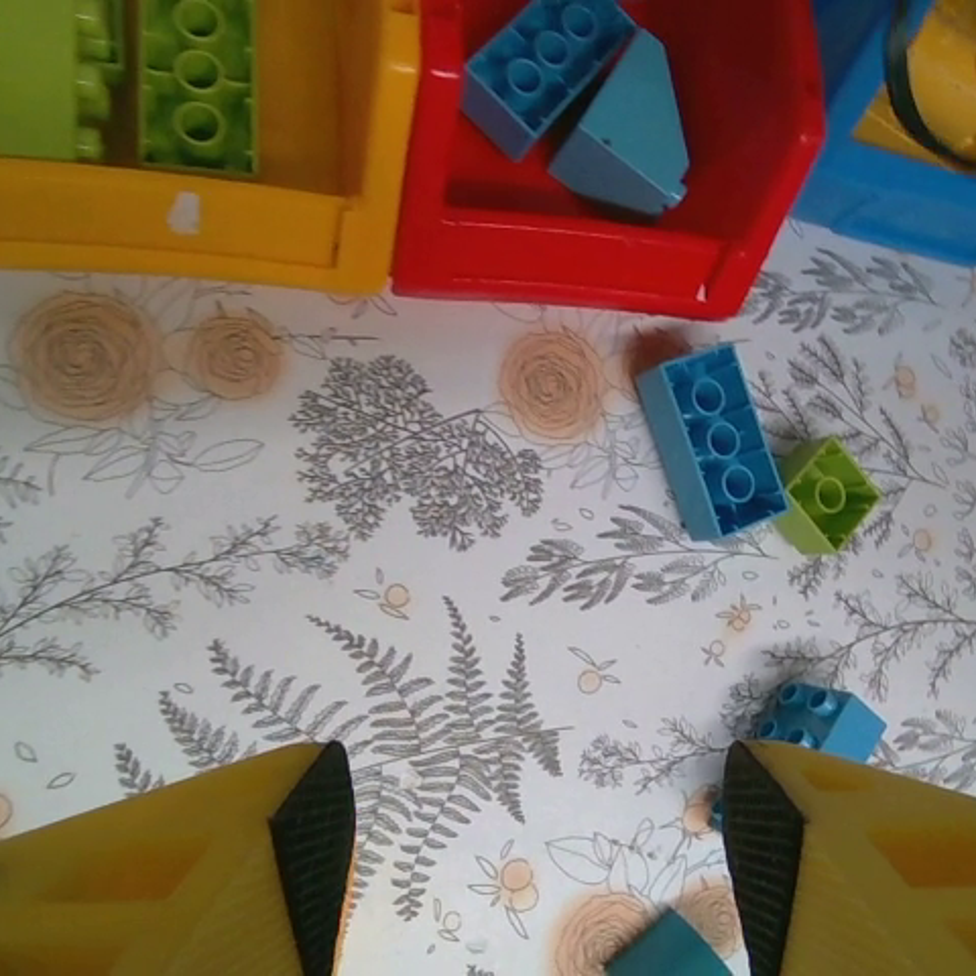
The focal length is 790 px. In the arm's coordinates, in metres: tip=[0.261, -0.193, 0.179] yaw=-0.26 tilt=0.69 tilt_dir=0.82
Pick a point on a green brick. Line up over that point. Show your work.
Green brick: at (826, 495)
Where the gripper would land: (345, 672)
Error right in the picture ≈ 0.173 m
Error up in the picture ≈ 0.058 m
Picture right, in the arm's axes = (cos(yaw), sin(yaw)) = (cos(-0.26), sin(-0.26)) = (0.966, -0.257)
Picture up, in the arm's axes = (-sin(yaw), cos(yaw)) = (0.257, 0.966)
Move = error right * picture right + error up * picture up = 0.173 * (0.966, -0.257) + 0.058 * (0.257, 0.966) = (0.182, 0.012) m
Target = tip + move = (0.261, -0.193) + (0.182, 0.012) = (0.443, -0.181) m
Length of the move = sqrt(0.182^2 + 0.012^2) = 0.182 m
Lined up already (within 0.02 m)? 0.182 >= 0.02, so no
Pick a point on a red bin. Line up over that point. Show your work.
Red bin: at (578, 255)
Where the gripper would land: (345, 672)
Error right in the picture ≈ 0.063 m
Error up in the picture ≈ 0.126 m
Picture right, in the arm's axes = (cos(yaw), sin(yaw)) = (cos(-0.26), sin(-0.26)) = (0.966, -0.257)
Picture up, in the arm's axes = (-sin(yaw), cos(yaw)) = (0.257, 0.966)
Move = error right * picture right + error up * picture up = 0.063 * (0.966, -0.257) + 0.126 * (0.257, 0.966) = (0.093, 0.106) m
Target = tip + move = (0.261, -0.193) + (0.093, 0.106) = (0.354, -0.087) m
Length of the move = sqrt(0.093^2 + 0.106^2) = 0.141 m
Lined up already (within 0.02 m)? 0.141 >= 0.02, so no
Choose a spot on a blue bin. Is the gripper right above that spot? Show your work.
Blue bin: at (964, 214)
Where the gripper would land: (345, 672)
Error right in the picture ≈ 0.210 m
Error up in the picture ≈ 0.156 m
Picture right, in the arm's axes = (cos(yaw), sin(yaw)) = (cos(-0.26), sin(-0.26)) = (0.966, -0.257)
Picture up, in the arm's axes = (-sin(yaw), cos(yaw)) = (0.257, 0.966)
Move = error right * picture right + error up * picture up = 0.210 * (0.966, -0.257) + 0.156 * (0.257, 0.966) = (0.243, 0.097) m
Target = tip + move = (0.261, -0.193) + (0.243, 0.097) = (0.504, -0.096) m
Length of the move = sqrt(0.243^2 + 0.097^2) = 0.262 m
Lined up (within 0.02 m)? 0.262 >= 0.02, so no
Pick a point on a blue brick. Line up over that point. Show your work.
Blue brick: at (710, 440)
Where the gripper would land: (345, 672)
Error right in the picture ≈ 0.120 m
Error up in the picture ≈ 0.075 m
Picture right, in the arm's axes = (cos(yaw), sin(yaw)) = (cos(-0.26), sin(-0.26)) = (0.966, -0.257)
Picture up, in the arm's axes = (-sin(yaw), cos(yaw)) = (0.257, 0.966)
Move = error right * picture right + error up * picture up = 0.120 * (0.966, -0.257) + 0.075 * (0.257, 0.966) = (0.135, 0.042) m
Target = tip + move = (0.261, -0.193) + (0.135, 0.042) = (0.396, -0.151) m
Length of the move = sqrt(0.135^2 + 0.042^2) = 0.141 m
Lined up already (within 0.02 m)? 0.141 >= 0.02, so no
